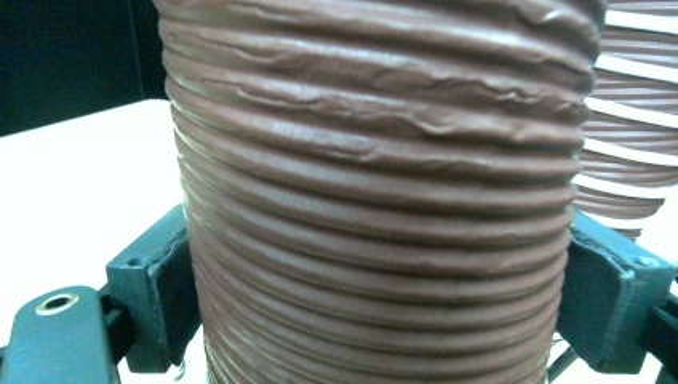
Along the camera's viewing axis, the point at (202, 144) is 5.3cm out.
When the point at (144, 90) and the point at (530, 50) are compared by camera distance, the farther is the point at (144, 90).
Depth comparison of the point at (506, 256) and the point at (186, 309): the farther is the point at (186, 309).
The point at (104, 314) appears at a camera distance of 6.4cm.
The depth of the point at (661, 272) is 6.3cm.
